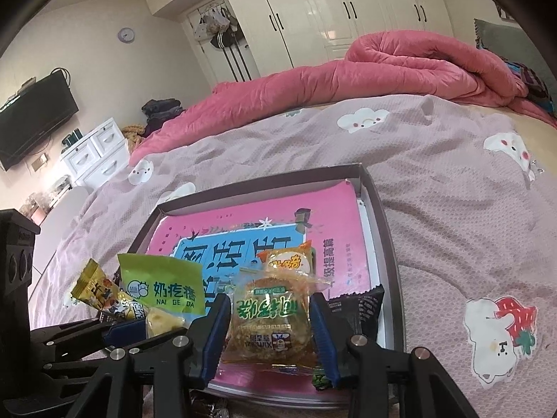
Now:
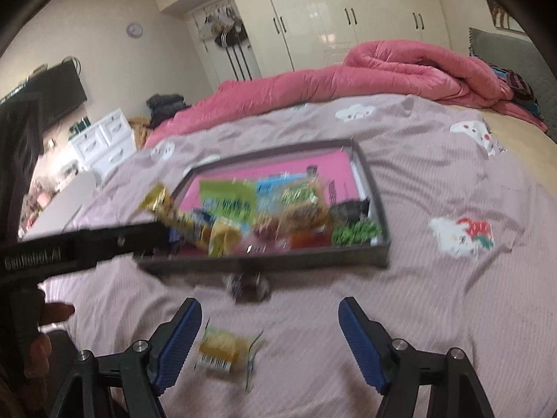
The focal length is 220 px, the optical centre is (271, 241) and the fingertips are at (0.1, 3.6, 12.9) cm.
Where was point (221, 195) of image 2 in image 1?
[151, 276]
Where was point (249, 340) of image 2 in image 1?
out of view
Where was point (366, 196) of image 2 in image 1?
[379, 274]
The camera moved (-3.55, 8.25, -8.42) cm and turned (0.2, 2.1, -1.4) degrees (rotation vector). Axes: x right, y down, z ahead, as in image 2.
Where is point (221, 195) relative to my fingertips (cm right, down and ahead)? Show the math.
In image 1: (151, 276)
Lens distortion: large, but it has little effect on this depth
Without the rotation = (151, 276) rotated by (-0.2, -2.1, 1.4) degrees = (139, 274)
Shift in x = 139 − 221 = -82 px
Pixels from centre = 139 − 271 = -132 px
Depth = (focal length × move right − pixels from centre × move ahead) / shift = (220 × (-3.55) − (-132) × (-8.42)) / (-82) = (-781 − 1111.44) / (-82) = -1892.44 / (-82) = 23.1 cm
Right of the camera ≈ -5.4 cm
Down from the camera ≈ -5.0 cm
Offset = (right, down, depth) − fingertips = (-5.4, -5.0, 23.1) − (0.1, 3.6, 12.9) = (-5.5, -8.6, 10.2) cm
Would the fingertips close on that exact spot? no
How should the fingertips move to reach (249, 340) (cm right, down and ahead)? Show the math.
In image 1: out of view, so can't triangulate
Estimated depth ≈ 17.3 cm
Right of the camera ≈ -1.9 cm
Down from the camera ≈ 8.4 cm
Offset = (right, down, depth) − fingertips = (-1.9, 8.4, 17.3) − (0.1, 3.6, 12.9) = (-2.0, 4.8, 4.4) cm
Would the fingertips close on that exact spot? no
